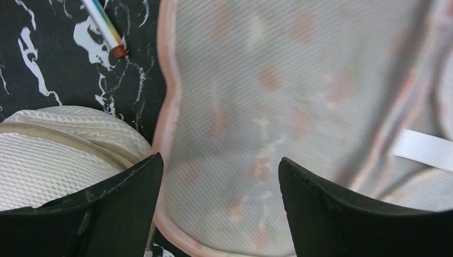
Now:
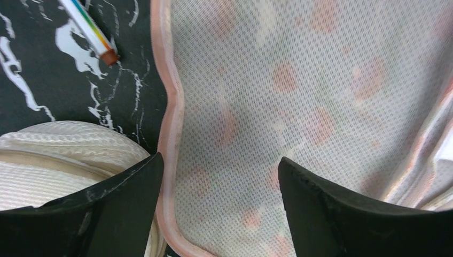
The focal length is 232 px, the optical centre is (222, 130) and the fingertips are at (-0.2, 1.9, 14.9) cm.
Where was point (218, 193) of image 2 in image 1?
[205, 181]
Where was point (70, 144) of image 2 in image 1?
[76, 124]
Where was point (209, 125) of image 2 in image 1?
[201, 117]
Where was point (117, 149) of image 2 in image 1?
[118, 133]
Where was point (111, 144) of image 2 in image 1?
[114, 128]
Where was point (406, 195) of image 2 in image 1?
[370, 187]
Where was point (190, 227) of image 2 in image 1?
[178, 212]
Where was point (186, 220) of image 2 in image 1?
[174, 205]
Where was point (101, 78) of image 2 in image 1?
[110, 70]
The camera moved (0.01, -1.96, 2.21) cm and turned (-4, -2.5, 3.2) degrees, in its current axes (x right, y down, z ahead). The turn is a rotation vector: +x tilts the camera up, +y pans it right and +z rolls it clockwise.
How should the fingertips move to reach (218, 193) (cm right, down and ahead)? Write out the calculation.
Match in image 1: (205, 181)
Lens distortion: small
Corrected for the turn = (205, 181) rotated by (4, 2.5, -3.2) degrees = (218, 165)
Disparity in y = 165 - 193 = -28 px
Pixels from centre = 165 - 130 = 35 px
Depth = (focal length * move down - pixels from centre * move ahead) / disparity = (232 * (-1.96) - 35 * 2.21) / (-28) = (-454.72 - 77.35) / (-28) = -532.07 / (-28) = 19.0 cm
Right of the camera = (x - centre x) * depth / focal length = (218 - 222) * 19.0 / 232 = -0.3 cm
Down from the camera = (y - centre y) * depth / focal length = (193 - 130) * 19.0 / 232 = 5.2 cm
Offset = (right, down, depth) - fingertips = (-0.3, 5.2, 19.0) - (-0.2, 1.9, 14.9) = (-0.1, 3.3, 4.1) cm
Between the fingers? no
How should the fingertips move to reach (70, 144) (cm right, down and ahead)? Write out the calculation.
Match in image 1: (76, 124)
Lens distortion: small
Corrected for the turn = (76, 124) rotated by (4, 2.5, -3.2) degrees = (89, 116)
Disparity in y = 116 - 144 = -28 px
Pixels from centre = 116 - 130 = -14 px
Depth = (focal length * move down - pixels from centre * move ahead) / disparity = (232 * (-1.96) - (-14) * 2.21) / (-28) = (-454.72 - (-30.94)) / (-28) = -423.78 / (-28) = 15.1 cm
Right of the camera = (x - centre x) * depth / focal length = (70 - 222) * 15.1 / 232 = -9.9 cm
Down from the camera = (y - centre y) * depth / focal length = (144 - 130) * 15.1 / 232 = 0.9 cm
Offset = (right, down, depth) - fingertips = (-9.9, 0.9, 15.1) - (-0.2, 1.9, 14.9) = (-9.7, -1.0, 0.2) cm
Between the fingers? no
